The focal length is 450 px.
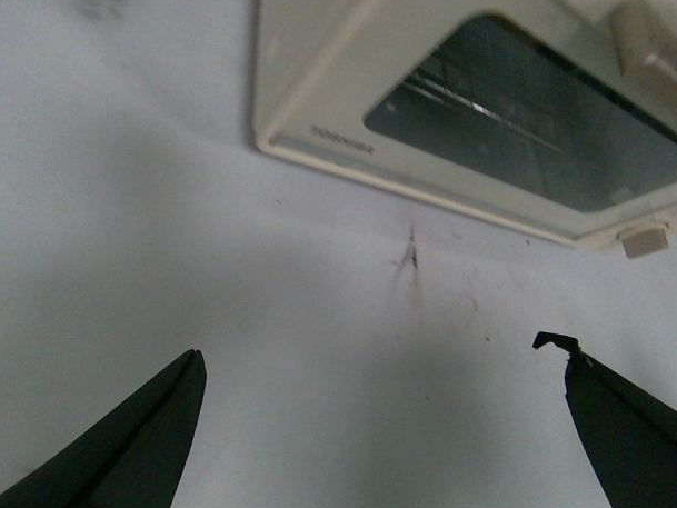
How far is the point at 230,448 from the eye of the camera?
20.4cm

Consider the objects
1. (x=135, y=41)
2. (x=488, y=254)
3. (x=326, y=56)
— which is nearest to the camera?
(x=326, y=56)

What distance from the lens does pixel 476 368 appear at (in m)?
0.308

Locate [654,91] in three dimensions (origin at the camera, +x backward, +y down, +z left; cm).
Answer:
(-17.2, -6.3, -12.2)

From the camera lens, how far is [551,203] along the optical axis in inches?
12.56

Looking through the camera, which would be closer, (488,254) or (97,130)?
(97,130)

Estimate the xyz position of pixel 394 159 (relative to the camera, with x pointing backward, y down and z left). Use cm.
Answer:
(-25.7, -5.5, -3.2)

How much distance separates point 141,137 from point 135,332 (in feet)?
0.340

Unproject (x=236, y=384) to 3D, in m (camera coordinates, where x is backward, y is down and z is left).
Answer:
(-0.216, 0.064, 0.050)

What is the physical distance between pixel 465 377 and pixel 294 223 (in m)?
0.155

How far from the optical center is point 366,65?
0.183m

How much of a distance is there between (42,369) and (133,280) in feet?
0.169

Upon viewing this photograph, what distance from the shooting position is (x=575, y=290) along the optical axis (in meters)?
0.410

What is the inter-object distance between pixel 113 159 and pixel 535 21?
0.199 metres

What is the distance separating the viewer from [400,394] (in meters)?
0.267

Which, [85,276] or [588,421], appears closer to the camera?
[588,421]

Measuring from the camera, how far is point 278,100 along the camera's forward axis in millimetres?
207

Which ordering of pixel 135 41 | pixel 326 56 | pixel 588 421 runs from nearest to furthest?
1. pixel 588 421
2. pixel 326 56
3. pixel 135 41

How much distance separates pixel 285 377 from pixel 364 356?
0.053 meters

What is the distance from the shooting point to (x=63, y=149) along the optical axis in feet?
0.690

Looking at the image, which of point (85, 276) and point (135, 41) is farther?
point (135, 41)

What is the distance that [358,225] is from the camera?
0.960ft

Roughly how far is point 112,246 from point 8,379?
0.068 m
